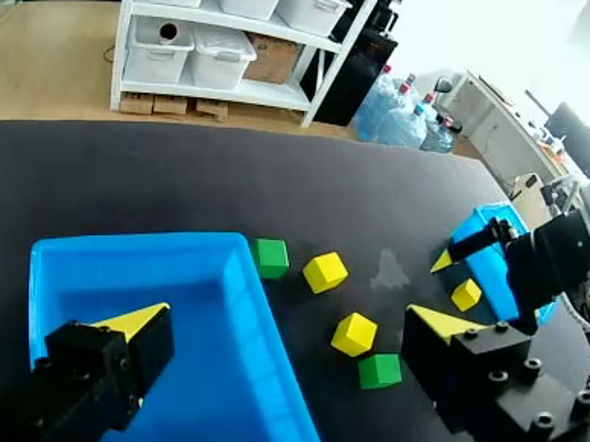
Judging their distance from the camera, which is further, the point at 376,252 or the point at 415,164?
the point at 415,164

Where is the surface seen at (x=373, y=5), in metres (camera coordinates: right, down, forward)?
(0.398, -1.056, 1.287)

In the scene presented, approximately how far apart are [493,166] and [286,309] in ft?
10.595

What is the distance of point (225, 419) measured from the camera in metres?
0.221

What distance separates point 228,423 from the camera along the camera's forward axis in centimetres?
22.0

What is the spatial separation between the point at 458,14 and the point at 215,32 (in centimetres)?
218.5

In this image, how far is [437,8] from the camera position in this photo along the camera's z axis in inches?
80.42

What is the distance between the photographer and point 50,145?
0.293 meters

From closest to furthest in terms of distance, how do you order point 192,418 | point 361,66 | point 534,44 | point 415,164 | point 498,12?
point 192,418
point 415,164
point 361,66
point 498,12
point 534,44

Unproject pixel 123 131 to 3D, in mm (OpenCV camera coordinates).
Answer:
(-218, -111, 354)

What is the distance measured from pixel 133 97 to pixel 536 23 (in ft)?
12.616

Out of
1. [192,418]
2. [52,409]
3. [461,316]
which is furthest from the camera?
[461,316]

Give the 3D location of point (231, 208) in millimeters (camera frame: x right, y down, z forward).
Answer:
(-71, -13, 359)

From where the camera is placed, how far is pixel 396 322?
0.355 metres

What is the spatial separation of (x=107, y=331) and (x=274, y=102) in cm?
168.0

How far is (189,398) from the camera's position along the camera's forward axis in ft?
0.723

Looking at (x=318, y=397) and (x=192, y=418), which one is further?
(x=318, y=397)

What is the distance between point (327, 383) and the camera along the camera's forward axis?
0.279 meters

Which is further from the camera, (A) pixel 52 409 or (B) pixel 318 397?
(B) pixel 318 397

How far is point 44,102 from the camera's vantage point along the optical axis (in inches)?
44.82

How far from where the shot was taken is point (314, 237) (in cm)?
38.4

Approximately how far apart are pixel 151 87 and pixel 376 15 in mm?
1253
